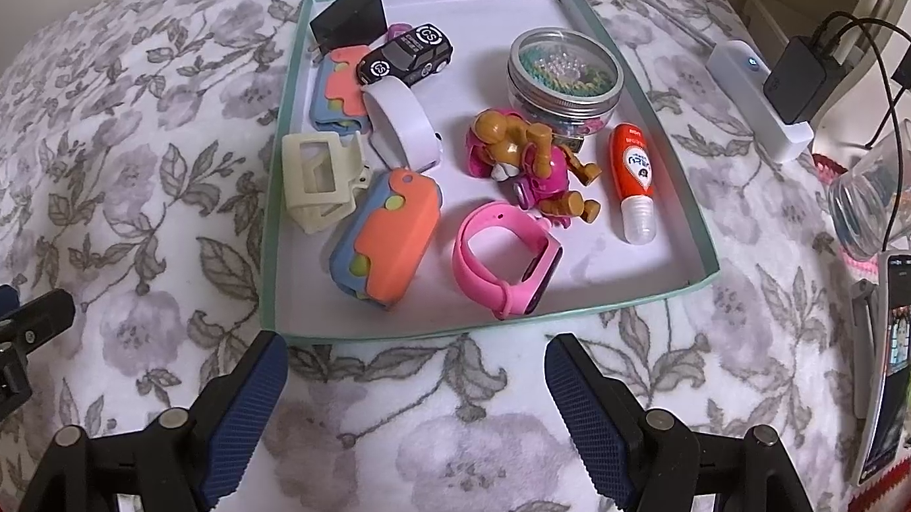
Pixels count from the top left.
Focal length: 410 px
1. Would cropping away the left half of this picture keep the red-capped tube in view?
Yes.
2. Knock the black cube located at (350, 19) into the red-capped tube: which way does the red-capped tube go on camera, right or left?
Right.
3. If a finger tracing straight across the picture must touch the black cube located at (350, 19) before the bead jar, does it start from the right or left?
Left.
